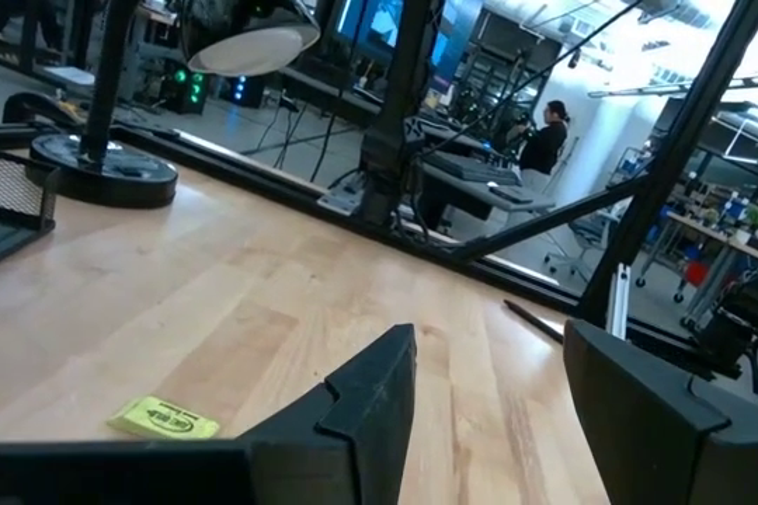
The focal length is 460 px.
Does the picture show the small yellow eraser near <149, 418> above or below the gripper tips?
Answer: below
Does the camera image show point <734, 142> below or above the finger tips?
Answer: above
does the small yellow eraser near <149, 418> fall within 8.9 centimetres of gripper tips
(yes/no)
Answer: no
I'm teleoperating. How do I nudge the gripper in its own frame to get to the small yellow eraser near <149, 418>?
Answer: 16.2 centimetres to the left, 10.2 centimetres down, 9.2 centimetres forward
